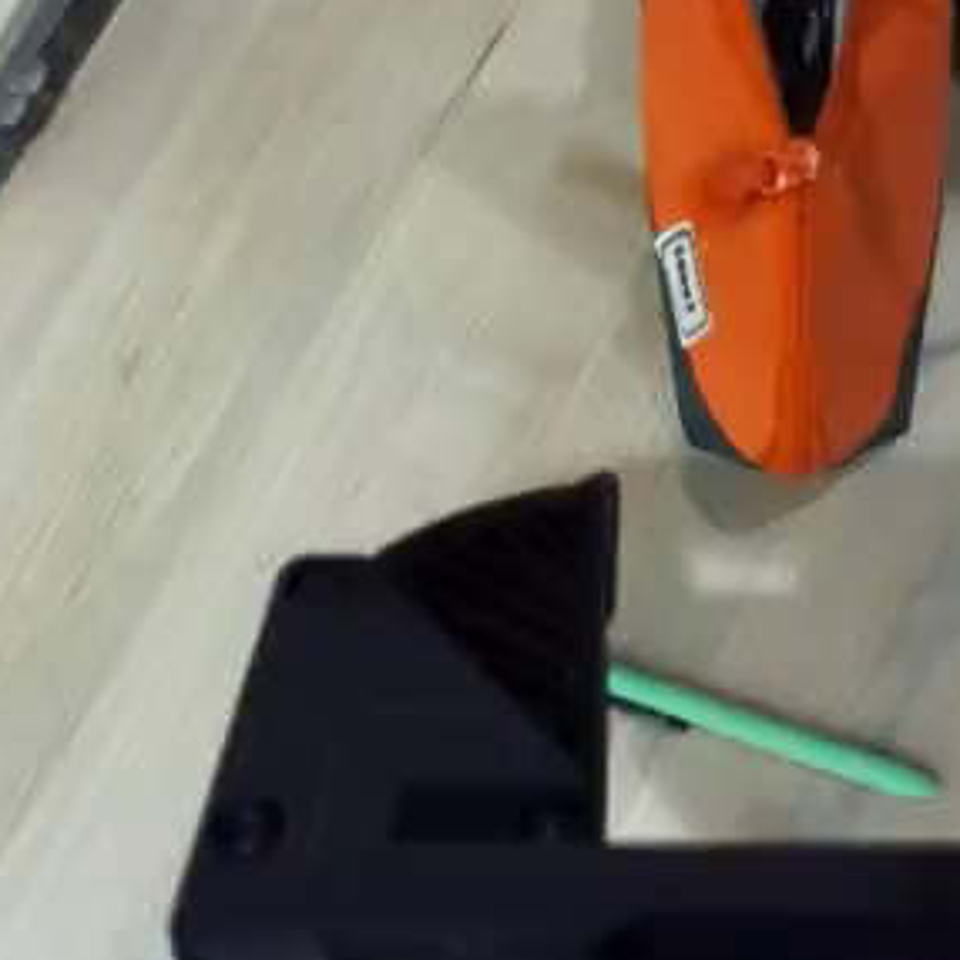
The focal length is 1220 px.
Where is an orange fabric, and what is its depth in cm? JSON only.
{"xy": [810, 206], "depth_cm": 34.3}
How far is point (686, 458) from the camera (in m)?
0.430
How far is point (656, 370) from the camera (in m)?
0.436
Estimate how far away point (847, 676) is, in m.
0.415
